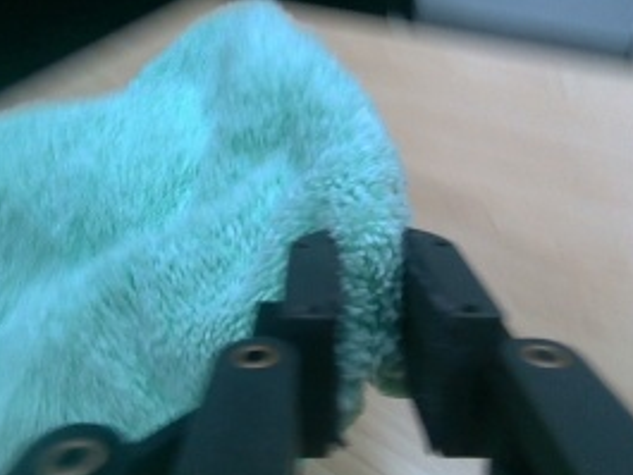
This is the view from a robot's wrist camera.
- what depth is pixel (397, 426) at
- 21.5cm
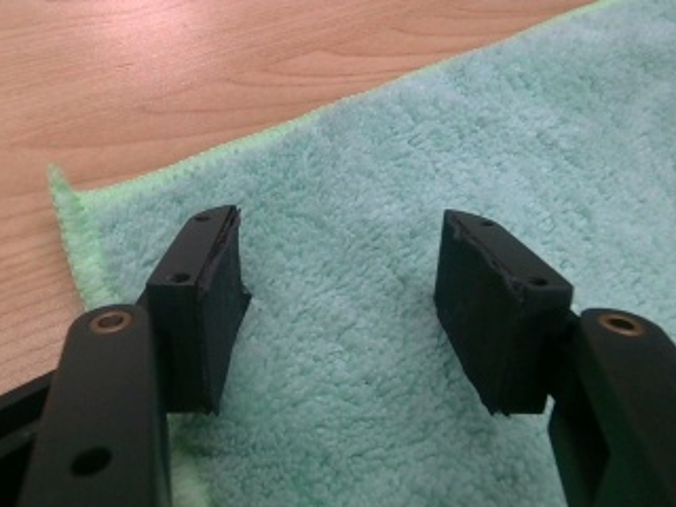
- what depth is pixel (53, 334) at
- 9.6cm
